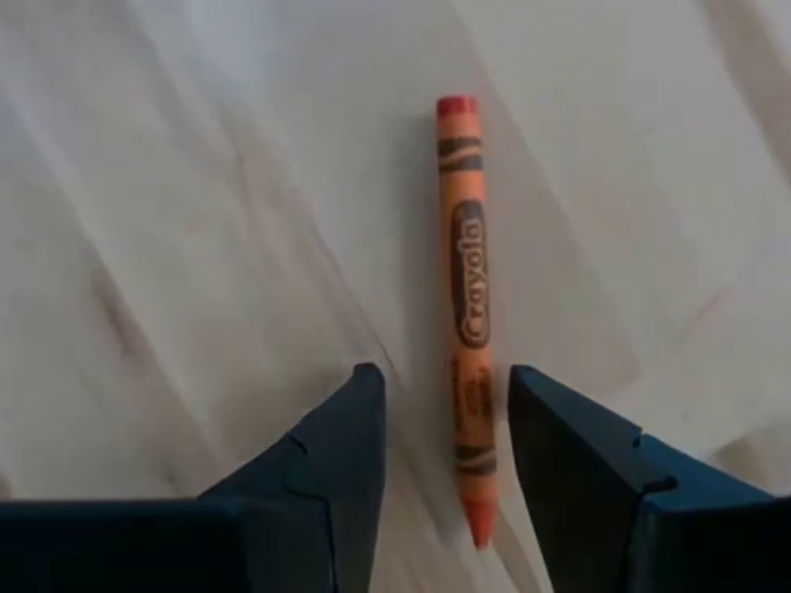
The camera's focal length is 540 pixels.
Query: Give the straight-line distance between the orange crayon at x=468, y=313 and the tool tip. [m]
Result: 0.015
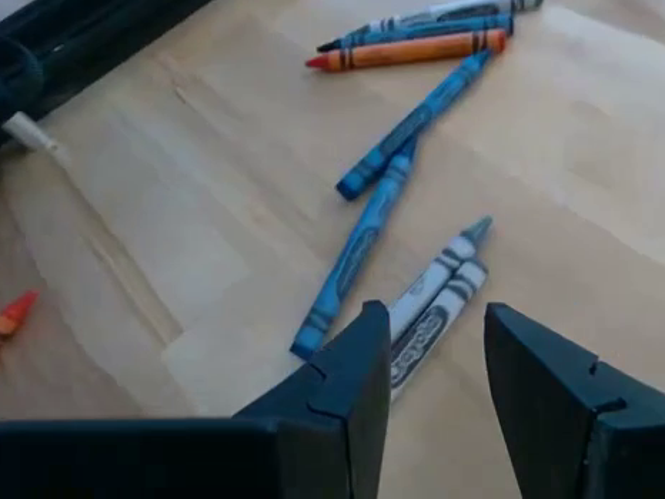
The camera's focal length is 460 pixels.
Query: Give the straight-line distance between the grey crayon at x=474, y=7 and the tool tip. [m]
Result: 0.166
